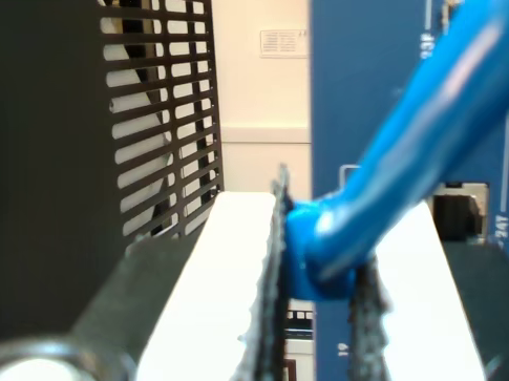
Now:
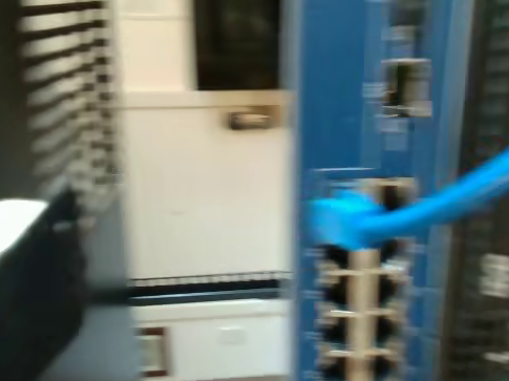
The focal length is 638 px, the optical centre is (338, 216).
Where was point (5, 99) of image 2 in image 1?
[62, 96]
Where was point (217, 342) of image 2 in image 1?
hidden
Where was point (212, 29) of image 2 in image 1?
hidden
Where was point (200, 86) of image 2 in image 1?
hidden
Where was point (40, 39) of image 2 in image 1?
[115, 39]
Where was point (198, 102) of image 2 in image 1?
hidden
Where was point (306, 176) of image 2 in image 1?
[322, 166]
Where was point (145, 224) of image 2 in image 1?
hidden
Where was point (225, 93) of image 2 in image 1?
hidden
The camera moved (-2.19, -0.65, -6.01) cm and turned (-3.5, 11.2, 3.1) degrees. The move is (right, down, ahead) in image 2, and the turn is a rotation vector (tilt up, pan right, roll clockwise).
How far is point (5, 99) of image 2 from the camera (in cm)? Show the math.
Match in image 1: (62, 96)
Lens distortion: small
Without the rotation = (62, 96) rotated by (3.5, -11.2, -3.1) degrees = (-116, 59)
Shift in x = -116 - 5 = -121 px
Pixels from centre = -116 - 338 = -454 px
Depth = (focal length * move right - pixels from centre * move ahead) / shift = (638 * (-2.19) - (-454) * (-6.01)) / (-121) = (-1397.22 - 2728.54) / (-121) = -4125.76 / (-121) = 34.1 cm
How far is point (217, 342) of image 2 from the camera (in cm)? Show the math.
Match in image 1: hidden, so can't triangulate
Depth by eye: about 207.6 cm
